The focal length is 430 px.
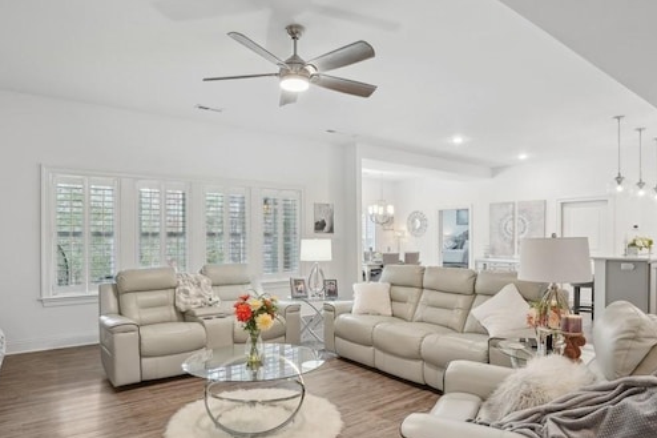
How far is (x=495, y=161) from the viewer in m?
9.15

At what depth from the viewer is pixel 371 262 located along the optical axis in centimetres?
938

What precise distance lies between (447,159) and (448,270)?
4.85 metres

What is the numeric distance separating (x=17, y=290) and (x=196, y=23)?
12.2ft

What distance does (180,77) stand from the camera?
4.44 m

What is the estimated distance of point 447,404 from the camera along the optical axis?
2190 mm

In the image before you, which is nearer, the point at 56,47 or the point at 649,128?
the point at 56,47

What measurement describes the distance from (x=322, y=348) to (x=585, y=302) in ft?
18.9

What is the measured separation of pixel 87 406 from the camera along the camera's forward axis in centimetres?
332

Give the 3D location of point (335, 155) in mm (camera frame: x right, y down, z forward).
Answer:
(121, -1089, 7531)

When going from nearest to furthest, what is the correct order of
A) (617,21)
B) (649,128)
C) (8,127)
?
(617,21), (8,127), (649,128)

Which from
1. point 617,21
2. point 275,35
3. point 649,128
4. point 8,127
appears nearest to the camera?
point 617,21

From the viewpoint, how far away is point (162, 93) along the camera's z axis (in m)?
4.94

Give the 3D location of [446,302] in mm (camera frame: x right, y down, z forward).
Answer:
(1146, 823, 4224)

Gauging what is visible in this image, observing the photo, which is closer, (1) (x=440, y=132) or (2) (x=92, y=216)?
(2) (x=92, y=216)

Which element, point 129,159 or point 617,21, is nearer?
point 617,21

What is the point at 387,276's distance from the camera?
4878mm

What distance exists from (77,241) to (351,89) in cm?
389

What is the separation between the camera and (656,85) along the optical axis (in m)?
3.69

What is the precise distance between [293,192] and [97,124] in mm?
2935

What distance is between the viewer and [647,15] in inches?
99.3

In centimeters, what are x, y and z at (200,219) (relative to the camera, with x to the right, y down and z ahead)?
(-183, 1, 613)

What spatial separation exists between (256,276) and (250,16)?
4.05 metres
